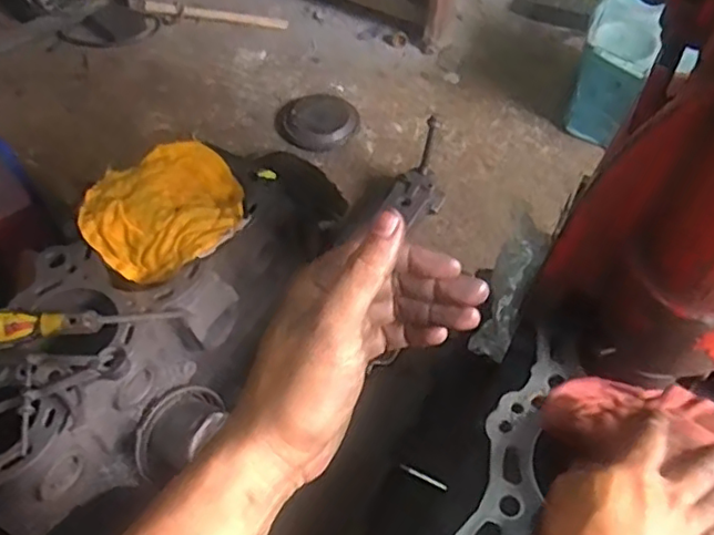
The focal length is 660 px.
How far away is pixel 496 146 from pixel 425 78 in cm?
20.5

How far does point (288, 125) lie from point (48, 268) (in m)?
0.565

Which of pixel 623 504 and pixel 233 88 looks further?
pixel 233 88

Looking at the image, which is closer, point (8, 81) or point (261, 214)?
point (261, 214)

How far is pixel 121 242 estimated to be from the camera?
0.654 metres

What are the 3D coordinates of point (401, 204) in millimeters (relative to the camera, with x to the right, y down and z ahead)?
(68, -95, 996)

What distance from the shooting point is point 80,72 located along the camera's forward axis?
1208 mm

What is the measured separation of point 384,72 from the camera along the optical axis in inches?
47.56

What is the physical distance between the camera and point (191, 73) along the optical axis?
119.3 cm

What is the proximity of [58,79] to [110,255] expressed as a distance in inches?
27.44

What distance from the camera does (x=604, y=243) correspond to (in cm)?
43.1

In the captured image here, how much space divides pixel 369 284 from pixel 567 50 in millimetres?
1114

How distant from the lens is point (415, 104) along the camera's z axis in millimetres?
1170

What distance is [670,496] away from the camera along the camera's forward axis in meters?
0.404

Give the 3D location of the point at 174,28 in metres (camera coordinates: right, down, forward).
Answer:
(-0.350, -0.460, 1.272)

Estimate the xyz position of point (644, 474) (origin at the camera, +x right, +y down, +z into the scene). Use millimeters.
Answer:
(176, 126, 402)

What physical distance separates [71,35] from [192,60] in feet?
0.788

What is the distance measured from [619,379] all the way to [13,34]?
122.5cm

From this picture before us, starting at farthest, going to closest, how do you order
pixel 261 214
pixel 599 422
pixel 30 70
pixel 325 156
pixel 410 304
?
pixel 30 70 → pixel 325 156 → pixel 261 214 → pixel 599 422 → pixel 410 304

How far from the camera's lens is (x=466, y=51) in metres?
1.250

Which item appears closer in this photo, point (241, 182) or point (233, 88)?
point (241, 182)

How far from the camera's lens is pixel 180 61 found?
1228 mm

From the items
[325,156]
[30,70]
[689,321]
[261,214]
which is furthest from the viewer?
[30,70]
